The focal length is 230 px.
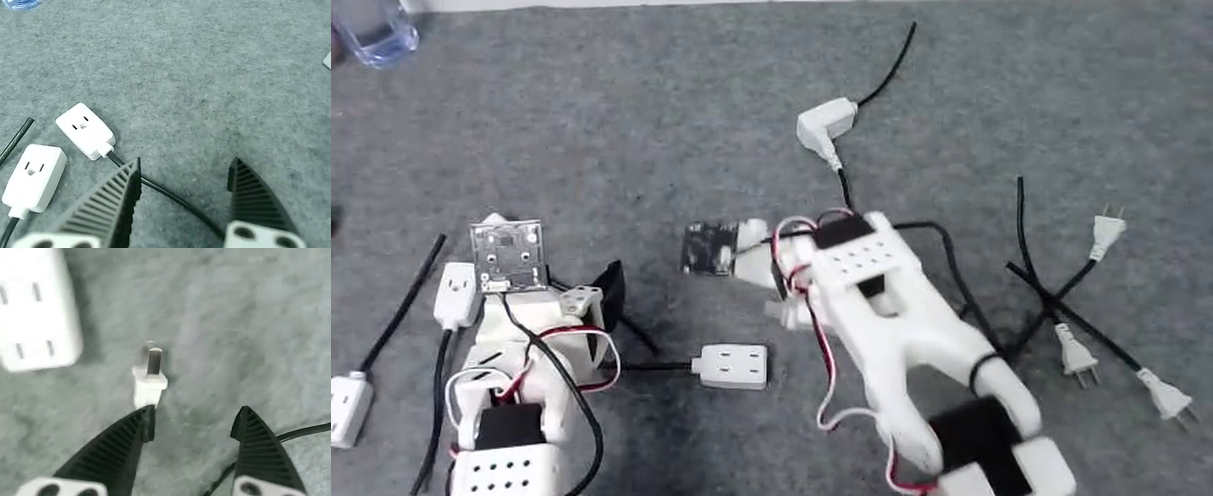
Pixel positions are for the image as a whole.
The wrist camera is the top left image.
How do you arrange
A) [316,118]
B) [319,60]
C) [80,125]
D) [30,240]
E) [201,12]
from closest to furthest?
[30,240] < [80,125] < [316,118] < [319,60] < [201,12]

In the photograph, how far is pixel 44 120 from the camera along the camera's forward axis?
0.228 metres

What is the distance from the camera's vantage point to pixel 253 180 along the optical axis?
3.87 inches

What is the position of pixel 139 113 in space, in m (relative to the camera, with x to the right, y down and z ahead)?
(-0.025, -0.011, 0.232)

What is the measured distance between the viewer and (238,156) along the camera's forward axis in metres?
0.207

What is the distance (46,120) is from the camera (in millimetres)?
229

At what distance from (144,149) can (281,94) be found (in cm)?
15.5

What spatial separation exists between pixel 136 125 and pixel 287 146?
5.54 inches

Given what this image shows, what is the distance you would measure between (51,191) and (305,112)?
0.798 feet

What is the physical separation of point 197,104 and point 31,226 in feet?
0.583

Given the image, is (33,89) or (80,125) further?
(33,89)

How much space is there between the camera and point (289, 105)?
239mm

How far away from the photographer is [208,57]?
0.276 meters

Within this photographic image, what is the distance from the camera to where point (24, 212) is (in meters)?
0.167

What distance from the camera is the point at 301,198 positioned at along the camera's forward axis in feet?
0.615

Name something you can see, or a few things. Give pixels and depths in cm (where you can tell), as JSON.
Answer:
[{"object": "single socket", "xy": [85, 129], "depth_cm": 20.0}, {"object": "black cord", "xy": [170, 197]}]

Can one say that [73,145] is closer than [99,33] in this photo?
Yes

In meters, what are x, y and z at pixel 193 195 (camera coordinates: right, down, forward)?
(0.023, 0.057, 0.189)
